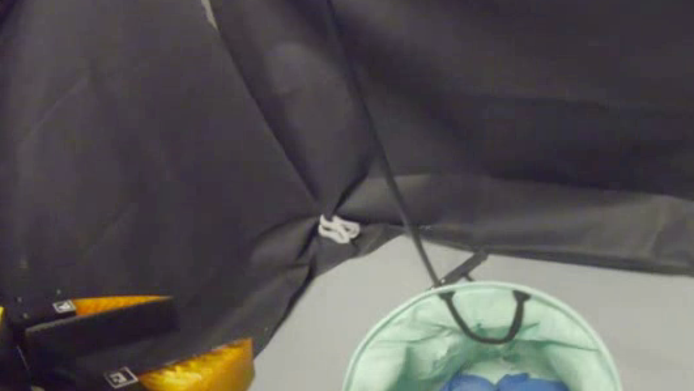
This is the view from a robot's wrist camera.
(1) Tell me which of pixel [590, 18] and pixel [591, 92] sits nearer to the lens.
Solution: pixel [590, 18]
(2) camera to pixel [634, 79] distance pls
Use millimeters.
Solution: 549
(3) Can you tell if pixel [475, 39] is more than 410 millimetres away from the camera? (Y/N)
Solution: Y
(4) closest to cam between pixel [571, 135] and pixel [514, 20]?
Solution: pixel [514, 20]
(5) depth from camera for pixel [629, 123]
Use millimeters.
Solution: 614
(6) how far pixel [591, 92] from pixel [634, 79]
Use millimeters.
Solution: 82
